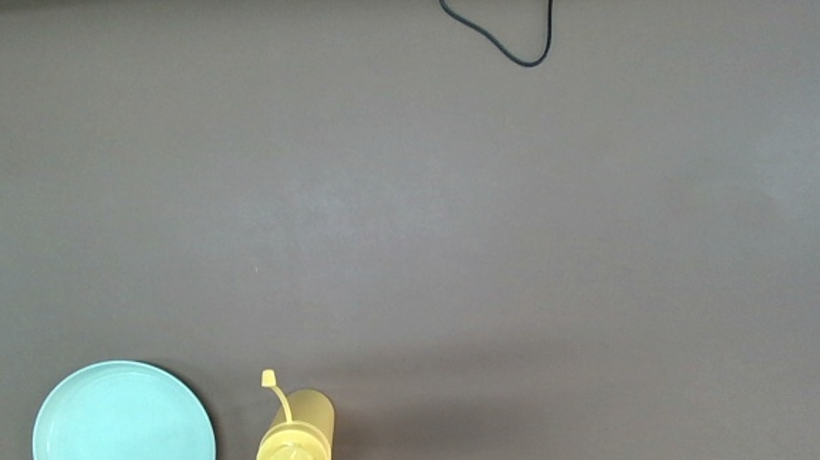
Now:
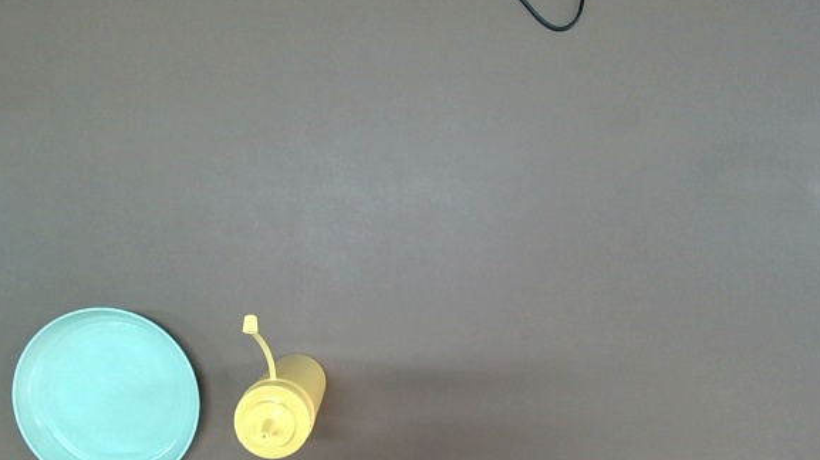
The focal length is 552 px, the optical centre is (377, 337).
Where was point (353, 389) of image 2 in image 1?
[360, 418]
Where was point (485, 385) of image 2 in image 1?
[485, 404]
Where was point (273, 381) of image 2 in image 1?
[289, 424]
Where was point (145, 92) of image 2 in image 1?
[139, 151]
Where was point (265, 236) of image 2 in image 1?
[265, 279]
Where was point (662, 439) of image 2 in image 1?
[656, 440]
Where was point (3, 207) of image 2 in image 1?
[9, 271]
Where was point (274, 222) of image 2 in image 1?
[273, 265]
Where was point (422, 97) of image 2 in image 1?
[405, 137]
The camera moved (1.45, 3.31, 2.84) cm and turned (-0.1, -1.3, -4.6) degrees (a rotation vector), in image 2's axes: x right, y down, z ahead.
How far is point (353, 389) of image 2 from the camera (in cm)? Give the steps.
Same point in image 1: (360, 418)
Lens distortion: small
Without the rotation = (360, 418) rotated by (0.1, 1.3, 4.6) degrees = (366, 416)
Shift in y = 416 - 389 = 27 px
Pixels from centre = 416 - 337 = 79 px
Depth = (focal length * move down - pixels from centre * move ahead) / shift = (552 * 3.31 - 79 * 2.84) / 27 = (1827.12 - 224.36) / 27 = 1602.76 / 27 = 59.4 cm
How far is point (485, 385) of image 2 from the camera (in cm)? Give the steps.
Same point in image 1: (485, 404)
Lens distortion: small
Without the rotation = (485, 404) rotated by (0.1, 1.3, 4.6) degrees = (492, 412)
Shift in y = 412 - 385 = 27 px
Pixels from centre = 412 - 337 = 75 px
Depth = (focal length * move down - pixels from centre * move ahead) / shift = (552 * 3.31 - 75 * 2.84) / 27 = (1827.12 - 213) / 27 = 1614.12 / 27 = 59.8 cm
